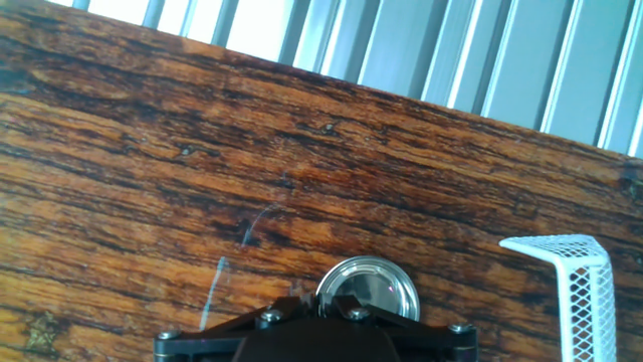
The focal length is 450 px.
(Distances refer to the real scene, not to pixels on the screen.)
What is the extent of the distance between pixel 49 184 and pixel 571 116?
31.6 cm

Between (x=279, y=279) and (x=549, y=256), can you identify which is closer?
(x=549, y=256)

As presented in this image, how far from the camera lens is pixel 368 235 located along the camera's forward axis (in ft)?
0.902

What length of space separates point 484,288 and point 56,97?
277 millimetres

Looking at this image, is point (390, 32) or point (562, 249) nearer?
point (562, 249)

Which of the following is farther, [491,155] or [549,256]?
[491,155]

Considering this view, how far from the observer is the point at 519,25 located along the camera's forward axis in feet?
0.934

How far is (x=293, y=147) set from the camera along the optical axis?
0.271 metres

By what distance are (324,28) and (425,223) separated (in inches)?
5.25

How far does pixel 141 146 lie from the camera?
0.264 metres

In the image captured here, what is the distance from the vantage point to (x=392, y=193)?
27.6 centimetres

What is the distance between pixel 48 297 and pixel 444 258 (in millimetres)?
232

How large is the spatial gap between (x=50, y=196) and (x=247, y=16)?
0.154m

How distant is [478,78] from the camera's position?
0.282 m

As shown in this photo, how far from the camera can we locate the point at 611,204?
288 mm

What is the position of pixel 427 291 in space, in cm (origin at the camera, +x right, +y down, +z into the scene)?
(6.3, 7.0, 27.8)

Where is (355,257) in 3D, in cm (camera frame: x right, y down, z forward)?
(1.7, 4.4, 24.7)

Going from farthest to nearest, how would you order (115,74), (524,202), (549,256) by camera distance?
(524,202)
(115,74)
(549,256)

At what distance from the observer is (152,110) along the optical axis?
0.264m

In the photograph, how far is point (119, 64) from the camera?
263 mm

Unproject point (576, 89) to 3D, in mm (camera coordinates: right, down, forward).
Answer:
(159, -55, 288)

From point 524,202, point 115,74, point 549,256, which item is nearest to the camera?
point 549,256

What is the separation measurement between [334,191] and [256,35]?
104 mm
